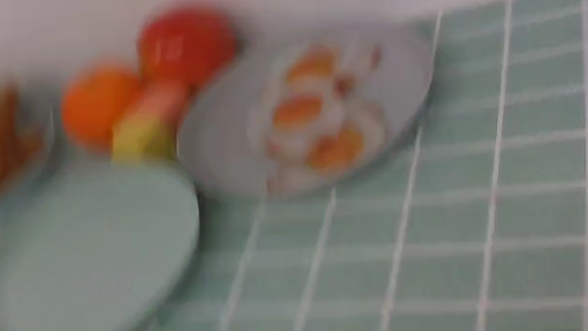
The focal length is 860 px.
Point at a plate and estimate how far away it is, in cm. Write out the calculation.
Position in the image: (308, 109)
Edge pixels: (178, 154), (431, 77)
Span in the image = √((431 − 178)² + (154 − 77)²) = 264 px
True span ≈ 17.5 cm
Distance from the camera = focal length × true span ÷ span in the image = 860 × 17.5 ÷ 264 = 57.0 cm
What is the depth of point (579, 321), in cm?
39.2
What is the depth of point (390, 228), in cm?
48.1
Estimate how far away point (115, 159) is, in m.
0.628
